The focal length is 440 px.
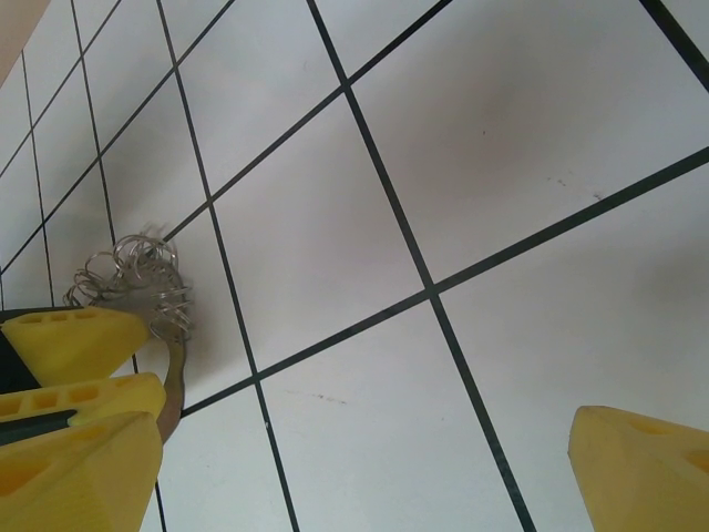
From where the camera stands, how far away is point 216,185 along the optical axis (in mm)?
238

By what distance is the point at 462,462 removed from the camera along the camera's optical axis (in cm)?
15.0

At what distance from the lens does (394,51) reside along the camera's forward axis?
0.180m

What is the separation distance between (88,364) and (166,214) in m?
0.094

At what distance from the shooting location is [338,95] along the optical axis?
0.195 metres

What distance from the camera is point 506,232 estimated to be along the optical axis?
14.8 cm

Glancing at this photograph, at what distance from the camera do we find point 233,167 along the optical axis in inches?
9.12

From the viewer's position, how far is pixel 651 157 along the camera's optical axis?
0.126m

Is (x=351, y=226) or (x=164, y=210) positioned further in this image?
(x=164, y=210)

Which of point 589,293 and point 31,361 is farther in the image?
point 31,361

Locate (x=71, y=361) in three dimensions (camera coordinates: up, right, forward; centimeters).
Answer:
(-4.7, -14.5, 22.3)

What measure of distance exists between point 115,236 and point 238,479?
0.606 feet

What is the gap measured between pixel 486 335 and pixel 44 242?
37.5 centimetres

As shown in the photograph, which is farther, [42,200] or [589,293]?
[42,200]

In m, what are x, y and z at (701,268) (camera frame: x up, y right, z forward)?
(0.000, 0.094, 0.117)

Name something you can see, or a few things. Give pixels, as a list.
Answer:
- keyring (139, 278)

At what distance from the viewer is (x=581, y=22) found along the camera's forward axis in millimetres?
140
